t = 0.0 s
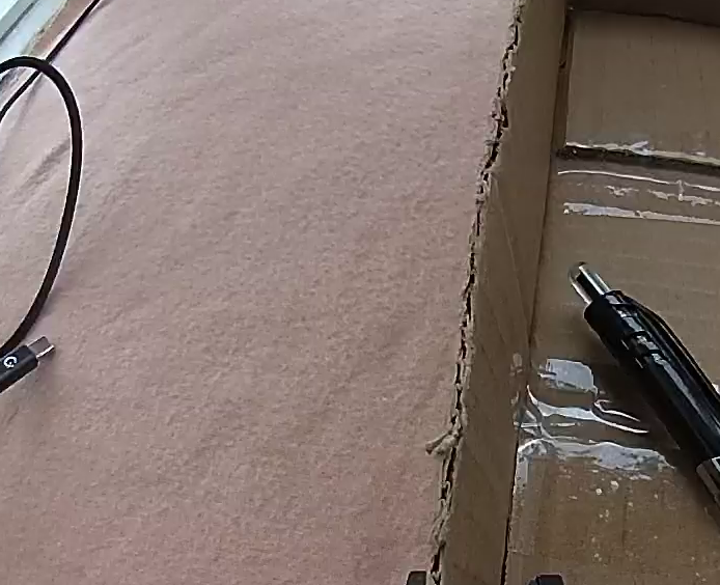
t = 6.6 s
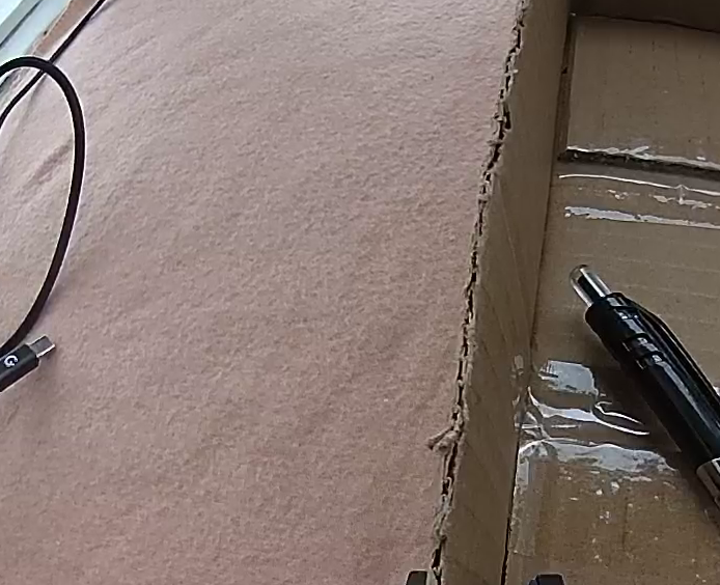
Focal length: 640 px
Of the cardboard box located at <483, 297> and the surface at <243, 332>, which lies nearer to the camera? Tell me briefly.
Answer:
The closer one is the cardboard box located at <483, 297>.
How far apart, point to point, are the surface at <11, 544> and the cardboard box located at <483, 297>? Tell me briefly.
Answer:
I'd say 0.161 m.
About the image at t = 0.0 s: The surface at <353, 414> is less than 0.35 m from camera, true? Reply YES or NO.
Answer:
YES
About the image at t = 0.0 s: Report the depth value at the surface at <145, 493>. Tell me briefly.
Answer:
Looks like 0.160 m.
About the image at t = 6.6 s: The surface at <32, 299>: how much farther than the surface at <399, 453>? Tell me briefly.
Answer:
Something like 0.065 m.
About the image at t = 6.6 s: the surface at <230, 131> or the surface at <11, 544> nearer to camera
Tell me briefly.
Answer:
It's the surface at <11, 544>.
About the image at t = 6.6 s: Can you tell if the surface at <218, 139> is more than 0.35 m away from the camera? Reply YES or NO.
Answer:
NO
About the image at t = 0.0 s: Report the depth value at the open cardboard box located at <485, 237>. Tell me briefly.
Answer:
0.097 m.
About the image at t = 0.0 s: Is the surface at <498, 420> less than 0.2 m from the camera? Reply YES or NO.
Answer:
YES
